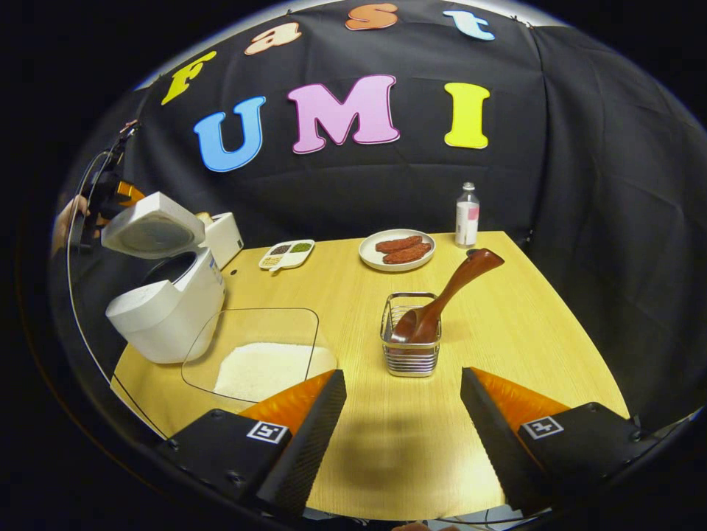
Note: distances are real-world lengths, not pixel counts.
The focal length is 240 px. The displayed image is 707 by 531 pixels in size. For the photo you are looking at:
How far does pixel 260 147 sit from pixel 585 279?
132.7 cm

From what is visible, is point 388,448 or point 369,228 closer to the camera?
point 388,448

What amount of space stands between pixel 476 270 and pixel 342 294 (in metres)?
0.333

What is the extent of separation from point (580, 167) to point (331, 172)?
0.913 m

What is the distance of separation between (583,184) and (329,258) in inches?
36.93

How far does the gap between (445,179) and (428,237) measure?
0.291 meters

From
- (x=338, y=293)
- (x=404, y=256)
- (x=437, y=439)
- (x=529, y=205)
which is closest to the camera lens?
(x=437, y=439)

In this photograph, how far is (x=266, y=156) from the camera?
0.727m

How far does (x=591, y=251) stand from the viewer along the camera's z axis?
0.509 metres

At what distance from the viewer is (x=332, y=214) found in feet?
2.799

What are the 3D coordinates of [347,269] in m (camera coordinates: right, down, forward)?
(-0.017, 0.012, 0.612)

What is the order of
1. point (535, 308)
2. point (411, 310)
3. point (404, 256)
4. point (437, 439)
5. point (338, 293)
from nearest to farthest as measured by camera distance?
point (437, 439) → point (411, 310) → point (535, 308) → point (338, 293) → point (404, 256)

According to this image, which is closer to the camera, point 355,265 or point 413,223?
point 355,265

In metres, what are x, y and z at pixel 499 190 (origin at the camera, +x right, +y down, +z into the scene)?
(0.545, -0.337, 0.736)

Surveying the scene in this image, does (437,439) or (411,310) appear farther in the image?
(411,310)

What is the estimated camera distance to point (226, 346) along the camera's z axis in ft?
1.238

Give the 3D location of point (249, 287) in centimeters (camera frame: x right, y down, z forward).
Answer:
(-29.3, 6.7, 60.9)

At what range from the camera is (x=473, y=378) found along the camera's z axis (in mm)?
108

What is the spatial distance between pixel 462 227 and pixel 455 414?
1.731 feet

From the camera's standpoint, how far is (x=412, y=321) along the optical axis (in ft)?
0.998

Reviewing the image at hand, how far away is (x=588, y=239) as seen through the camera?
51.9 centimetres

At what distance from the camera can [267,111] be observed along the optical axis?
621 mm

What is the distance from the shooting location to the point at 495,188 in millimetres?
733
